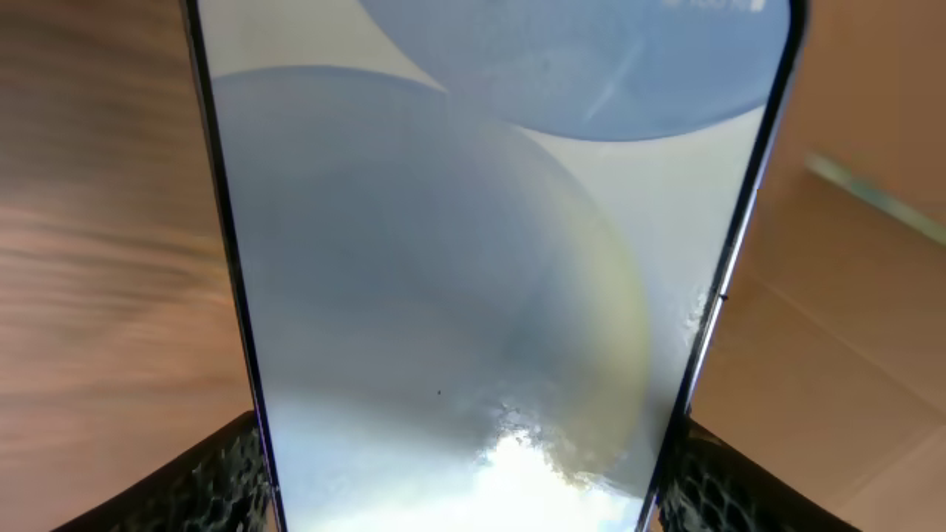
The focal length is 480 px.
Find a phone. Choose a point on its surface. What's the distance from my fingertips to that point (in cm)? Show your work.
Where the fingertips would meet: at (469, 436), depth ~ 9.5 cm
Phone: at (488, 155), depth ~ 6.5 cm
Ahead = object depth - fingertip depth = 6.5 - 9.5 = -3.0 cm
Right of the fingertips ~ 0.3 cm
Down from the fingertips ~ -4.9 cm
Straight-line distance = sqrt(ahead**2 + right**2 + down**2) = sqrt((-3.0)**2 + 0.3**2 + (-4.9)**2) = 5.8 cm
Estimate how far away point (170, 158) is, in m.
0.142
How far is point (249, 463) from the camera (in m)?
0.081
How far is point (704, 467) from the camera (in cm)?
7.6
